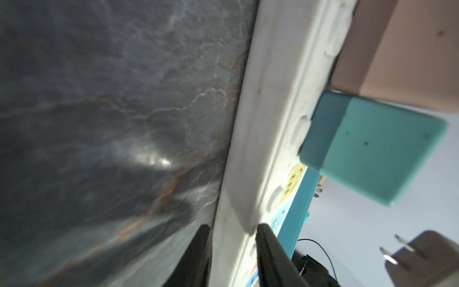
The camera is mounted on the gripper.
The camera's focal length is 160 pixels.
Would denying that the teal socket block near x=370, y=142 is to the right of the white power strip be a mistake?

yes

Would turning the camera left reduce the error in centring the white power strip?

no

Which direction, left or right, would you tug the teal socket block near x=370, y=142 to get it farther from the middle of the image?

right

